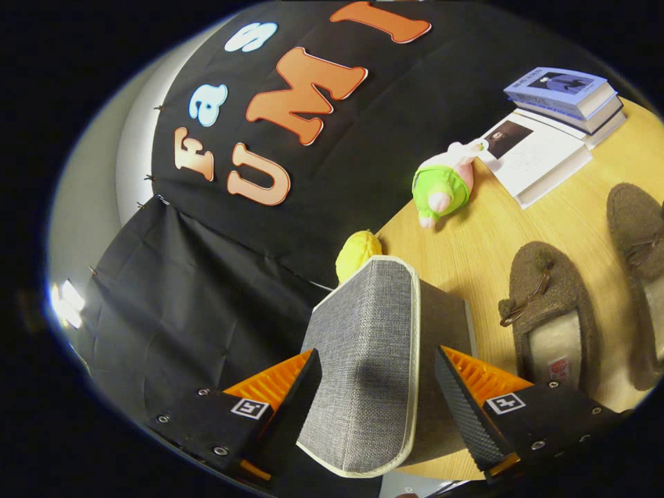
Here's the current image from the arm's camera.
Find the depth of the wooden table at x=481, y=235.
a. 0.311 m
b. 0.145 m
a.
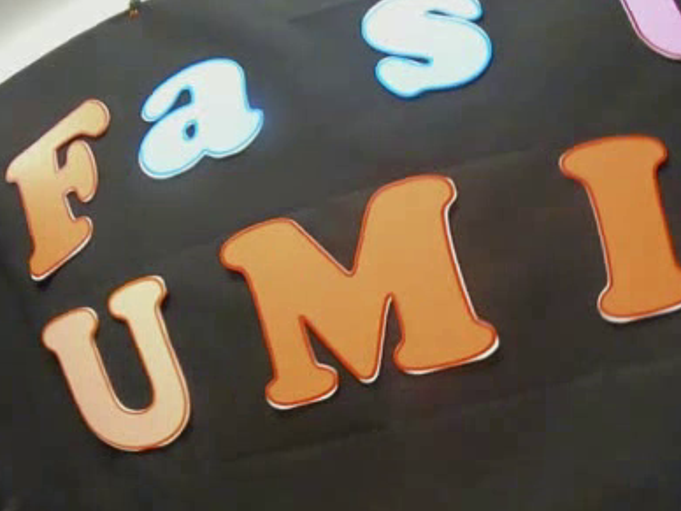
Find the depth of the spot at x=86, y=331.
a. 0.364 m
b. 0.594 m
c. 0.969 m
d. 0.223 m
c.
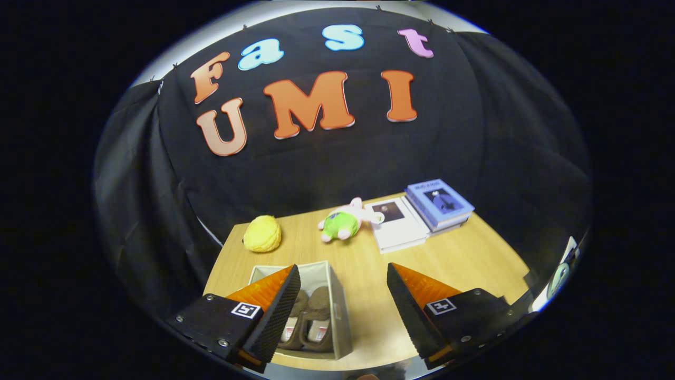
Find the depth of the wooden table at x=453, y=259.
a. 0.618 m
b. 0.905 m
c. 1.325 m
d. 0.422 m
d.
